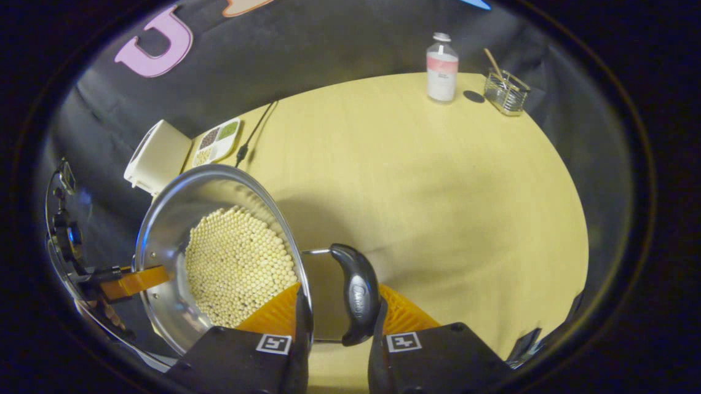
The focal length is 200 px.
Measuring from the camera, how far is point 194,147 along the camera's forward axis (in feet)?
1.534

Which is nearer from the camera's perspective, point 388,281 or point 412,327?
point 412,327

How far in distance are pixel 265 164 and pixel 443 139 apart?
0.347m

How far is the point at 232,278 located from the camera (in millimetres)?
180

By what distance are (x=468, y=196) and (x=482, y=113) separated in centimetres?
24.6

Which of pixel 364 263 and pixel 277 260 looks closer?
pixel 364 263

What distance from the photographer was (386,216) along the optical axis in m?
0.276

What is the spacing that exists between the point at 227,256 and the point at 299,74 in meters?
0.488

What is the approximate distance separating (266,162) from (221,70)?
31.1 cm

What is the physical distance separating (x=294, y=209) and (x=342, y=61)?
0.422m

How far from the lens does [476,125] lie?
1.039 feet

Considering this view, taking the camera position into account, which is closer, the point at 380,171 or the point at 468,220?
the point at 468,220

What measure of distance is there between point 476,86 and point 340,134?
415 millimetres

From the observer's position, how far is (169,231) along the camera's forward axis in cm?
18.4

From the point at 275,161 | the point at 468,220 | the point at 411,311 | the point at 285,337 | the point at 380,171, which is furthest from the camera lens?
the point at 275,161

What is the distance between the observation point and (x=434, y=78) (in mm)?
302

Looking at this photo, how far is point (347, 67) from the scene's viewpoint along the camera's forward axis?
1.332 ft

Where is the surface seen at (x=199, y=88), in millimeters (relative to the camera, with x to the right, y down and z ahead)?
(-385, -331, 325)

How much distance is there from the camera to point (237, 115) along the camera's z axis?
47.6 centimetres

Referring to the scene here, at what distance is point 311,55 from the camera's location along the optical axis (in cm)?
34.8

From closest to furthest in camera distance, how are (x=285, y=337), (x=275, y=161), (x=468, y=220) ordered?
(x=285, y=337), (x=468, y=220), (x=275, y=161)

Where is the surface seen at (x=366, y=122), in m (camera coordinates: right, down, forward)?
(0.034, -0.171, 0.370)

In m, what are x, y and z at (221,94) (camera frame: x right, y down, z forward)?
(-0.337, -0.320, 0.377)
